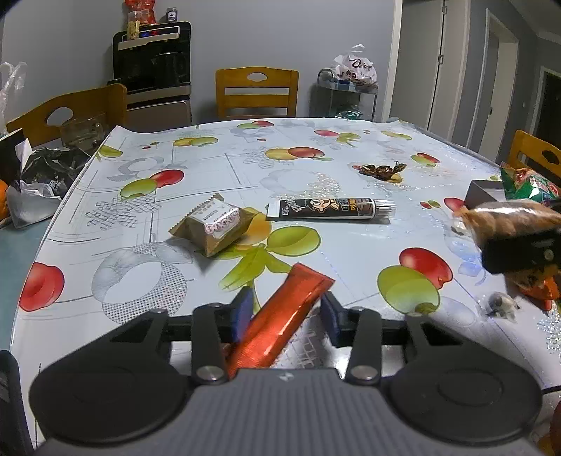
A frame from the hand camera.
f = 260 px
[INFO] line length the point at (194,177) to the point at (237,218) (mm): 155
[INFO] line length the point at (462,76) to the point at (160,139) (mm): 2528
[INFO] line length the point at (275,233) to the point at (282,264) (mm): 41
